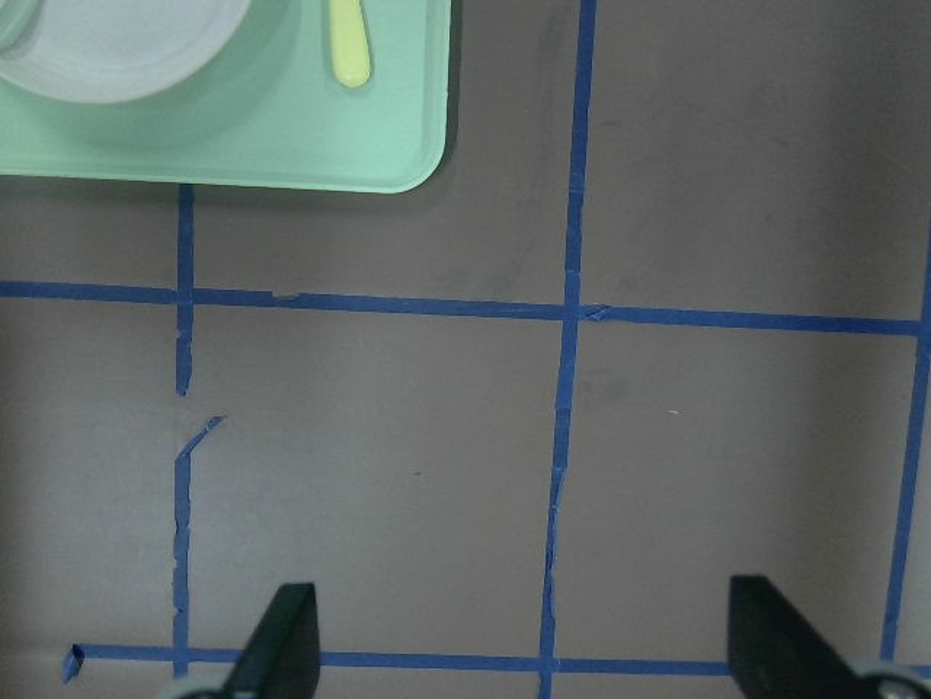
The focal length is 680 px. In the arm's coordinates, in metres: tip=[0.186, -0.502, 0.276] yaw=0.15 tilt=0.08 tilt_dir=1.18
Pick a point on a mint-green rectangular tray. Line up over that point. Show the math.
Mint-green rectangular tray: at (266, 117)
Going straight down, the gripper lands at: (473, 427)
Error right in the image ≈ -0.120 m
Error up in the image ≈ 0.194 m
Image right, in the arm's axes = (cos(yaw), sin(yaw)) = (cos(0.15), sin(0.15)) = (0.989, 0.149)
Image up, in the arm's axes = (-sin(yaw), cos(yaw)) = (-0.149, 0.989)
Move = error right × image right + error up × image up = -0.120 × (0.989, 0.149) + 0.194 × (-0.149, 0.989) = (-0.148, 0.174) m
Target = tip + move = (0.186, -0.502) + (-0.148, 0.174) = (0.038, -0.328) m
Distance to move = √((-0.148)² + 0.174²) = 0.228 m
Lined up before moving (within 0.02 m)? 0.228 ≥ 0.02, so no
